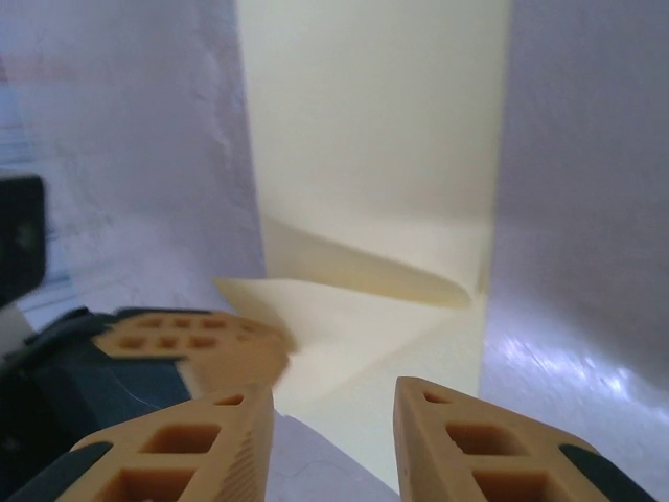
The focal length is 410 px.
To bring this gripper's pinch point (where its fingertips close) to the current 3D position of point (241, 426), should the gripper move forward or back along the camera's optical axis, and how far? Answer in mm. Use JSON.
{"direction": "back", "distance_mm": 24}

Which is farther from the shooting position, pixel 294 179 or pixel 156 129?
pixel 156 129

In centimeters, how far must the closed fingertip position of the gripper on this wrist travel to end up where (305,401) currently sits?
10.9

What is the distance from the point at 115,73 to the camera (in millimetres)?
252

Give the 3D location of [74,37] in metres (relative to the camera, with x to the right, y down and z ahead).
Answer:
(-0.181, -0.149, 0.287)

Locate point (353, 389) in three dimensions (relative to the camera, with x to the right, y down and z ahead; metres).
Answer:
(0.009, 0.057, 0.166)

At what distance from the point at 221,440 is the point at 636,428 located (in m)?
0.09

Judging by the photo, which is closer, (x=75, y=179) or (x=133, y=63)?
(x=133, y=63)

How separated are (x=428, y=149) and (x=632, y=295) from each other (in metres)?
0.06

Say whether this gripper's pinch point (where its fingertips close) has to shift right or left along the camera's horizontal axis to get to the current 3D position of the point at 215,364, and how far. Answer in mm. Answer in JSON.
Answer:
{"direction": "left", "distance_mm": 38}

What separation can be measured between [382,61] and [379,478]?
0.16m

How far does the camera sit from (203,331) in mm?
153

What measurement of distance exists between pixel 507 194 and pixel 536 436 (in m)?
0.06

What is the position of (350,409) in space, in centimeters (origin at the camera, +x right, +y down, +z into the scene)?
(0.8, 6.7, 17.1)

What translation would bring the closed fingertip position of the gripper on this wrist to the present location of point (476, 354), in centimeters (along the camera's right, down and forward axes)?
(4.1, -0.4, 2.4)

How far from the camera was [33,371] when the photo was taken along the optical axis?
0.428 feet

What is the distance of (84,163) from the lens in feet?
1.20

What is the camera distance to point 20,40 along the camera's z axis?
1.320 feet

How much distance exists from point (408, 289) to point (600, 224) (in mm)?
57

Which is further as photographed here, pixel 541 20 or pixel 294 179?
pixel 294 179

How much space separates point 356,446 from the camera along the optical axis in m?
0.18

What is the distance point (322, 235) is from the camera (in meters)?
0.15

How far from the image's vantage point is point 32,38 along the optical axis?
36.7 centimetres

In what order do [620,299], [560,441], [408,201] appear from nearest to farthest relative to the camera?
1. [560,441]
2. [620,299]
3. [408,201]

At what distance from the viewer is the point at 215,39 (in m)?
0.17

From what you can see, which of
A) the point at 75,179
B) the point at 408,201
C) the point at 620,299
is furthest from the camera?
the point at 75,179

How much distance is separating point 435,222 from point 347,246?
0.125ft
